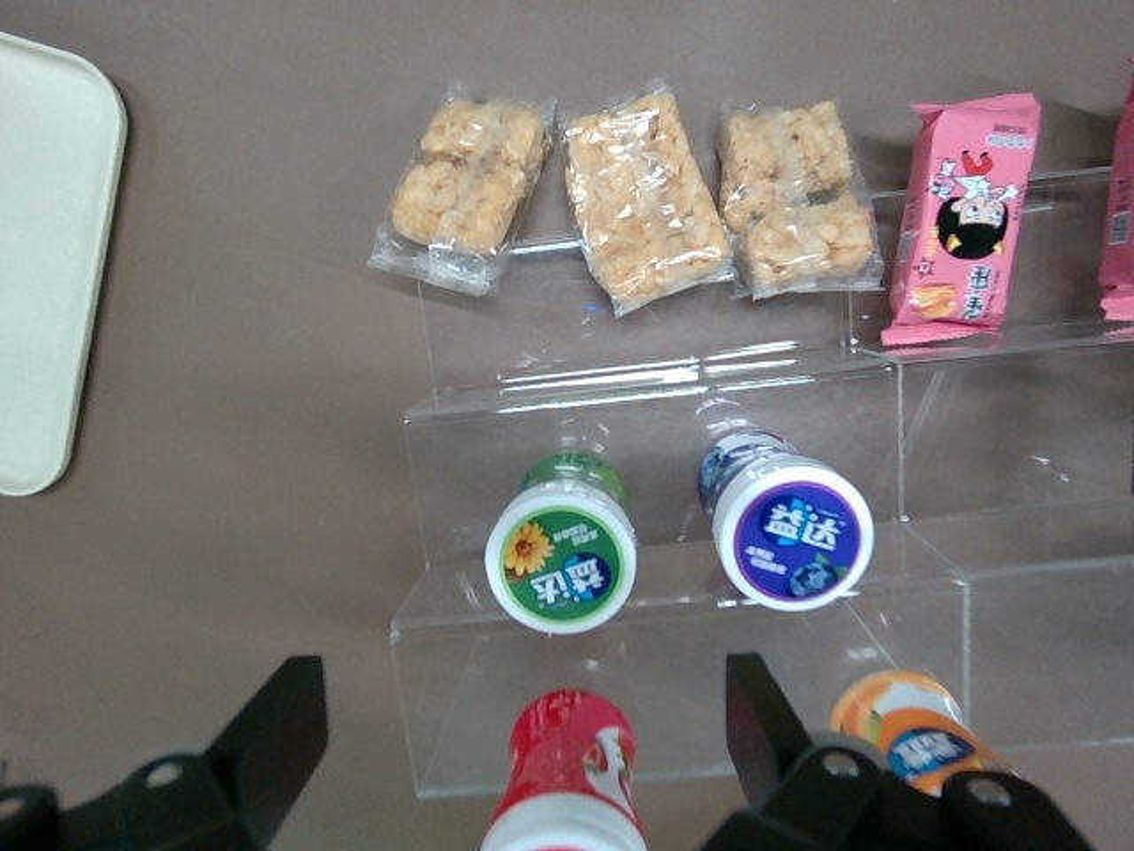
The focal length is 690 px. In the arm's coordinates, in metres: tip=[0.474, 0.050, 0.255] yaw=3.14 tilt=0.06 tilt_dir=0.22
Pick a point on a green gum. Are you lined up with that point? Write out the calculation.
Green gum: at (560, 552)
Going straight down, the gripper lands at: (564, 536)
Offset right in the picture ≈ -0.001 m
Offset up in the picture ≈ -0.006 m
Picture right, in the arm's axes = (cos(yaw), sin(yaw)) = (cos(3.14), sin(3.14)) = (-1.000, 0.002)
Picture up, in the arm's axes = (-sin(yaw), cos(yaw)) = (-0.002, -1.000)
Move = offset right × picture right + offset up × picture up = -0.001 × (-1.000, 0.002) + (-0.006) × (-0.002, -1.000) = (0.001, 0.006) m
Goal = tip + move = (0.474, 0.050) + (0.001, 0.006) = (0.475, 0.056) m
Length of the move = √(0.001² + 0.006²) = 0.006 m
Lined up (within 0.02 m)? 0.006 < 0.02, so yes
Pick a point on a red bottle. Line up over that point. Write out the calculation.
Red bottle: at (564, 772)
Going straight down, the gripper lands at: (564, 536)
Offset right in the picture ≈ 0.000 m
Offset up in the picture ≈ -0.075 m
Picture right, in the arm's axes = (cos(yaw), sin(yaw)) = (cos(3.14), sin(3.14)) = (-1.000, 0.002)
Picture up, in the arm's axes = (-sin(yaw), cos(yaw)) = (-0.002, -1.000)
Move = offset right × picture right + offset up × picture up = 0.000 × (-1.000, 0.002) + (-0.075) × (-0.002, -1.000) = (0.000, 0.075) m
Goal = tip + move = (0.474, 0.050) + (0.000, 0.075) = (0.474, 0.125) m
Length of the move = √(0.000² + 0.075²) = 0.075 m
Lined up already (within 0.02 m)? 0.075 ≥ 0.02, so no
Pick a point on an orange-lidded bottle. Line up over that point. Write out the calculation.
Orange-lidded bottle: at (909, 734)
Going straight down, the gripper lands at: (564, 536)
Offset right in the picture ≈ 0.120 m
Offset up in the picture ≈ -0.068 m
Picture right, in the arm's axes = (cos(yaw), sin(yaw)) = (cos(3.14), sin(3.14)) = (-1.000, 0.002)
Picture up, in the arm's axes = (-sin(yaw), cos(yaw)) = (-0.002, -1.000)
Move = offset right × picture right + offset up × picture up = 0.120 × (-1.000, 0.002) + (-0.068) × (-0.002, -1.000) = (-0.120, 0.068) m
Goal = tip + move = (0.474, 0.050) + (-0.120, 0.068) = (0.354, 0.118) m
Length of the move = √((-0.120)² + 0.068²) = 0.138 m
Lined up already (within 0.02 m)? 0.138 ≥ 0.02, so no
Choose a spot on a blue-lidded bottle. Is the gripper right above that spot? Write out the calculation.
Blue-lidded bottle: at (789, 529)
Going straight down, the gripper lands at: (564, 536)
Offset right in the picture ≈ 0.081 m
Offset up in the picture ≈ 0.002 m
Picture right, in the arm's axes = (cos(yaw), sin(yaw)) = (cos(3.14), sin(3.14)) = (-1.000, 0.002)
Picture up, in the arm's axes = (-sin(yaw), cos(yaw)) = (-0.002, -1.000)
Move = offset right × picture right + offset up × picture up = 0.081 × (-1.000, 0.002) + 0.002 × (-0.002, -1.000) = (-0.081, -0.002) m
Goal = tip + move = (0.474, 0.050) + (-0.081, -0.002) = (0.393, 0.048) m
Length of the move = √((-0.081)² + (-0.002)²) = 0.081 m
Lined up (within 0.02 m)? 0.081 ≥ 0.02, so no
